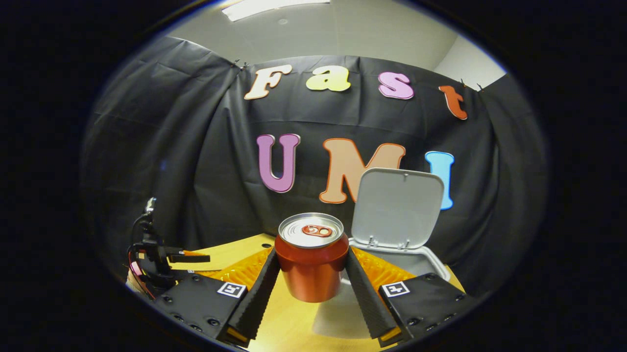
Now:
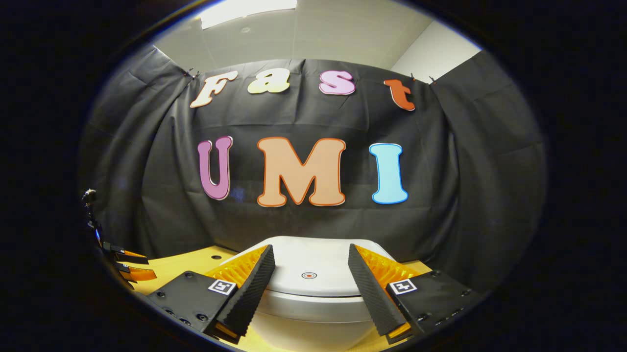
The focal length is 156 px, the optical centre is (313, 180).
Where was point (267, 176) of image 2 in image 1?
[331, 175]
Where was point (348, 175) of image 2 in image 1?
hidden
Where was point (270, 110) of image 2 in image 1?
[332, 109]
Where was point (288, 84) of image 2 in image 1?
[349, 83]
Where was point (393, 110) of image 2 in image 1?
[448, 118]
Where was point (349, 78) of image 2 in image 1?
[407, 81]
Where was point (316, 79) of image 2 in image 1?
[375, 80]
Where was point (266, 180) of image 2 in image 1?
[330, 178]
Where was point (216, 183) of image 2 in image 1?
[279, 177]
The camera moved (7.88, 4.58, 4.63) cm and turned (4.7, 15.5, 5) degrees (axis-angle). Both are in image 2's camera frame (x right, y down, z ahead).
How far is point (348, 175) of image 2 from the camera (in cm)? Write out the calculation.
Same point in image 1: hidden, so can't triangulate
Depth ≈ 61.6 cm
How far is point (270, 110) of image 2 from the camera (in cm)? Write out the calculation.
Same point in image 1: (332, 109)
Lens distortion: too large to triangulate
Depth ≈ 60.6 cm
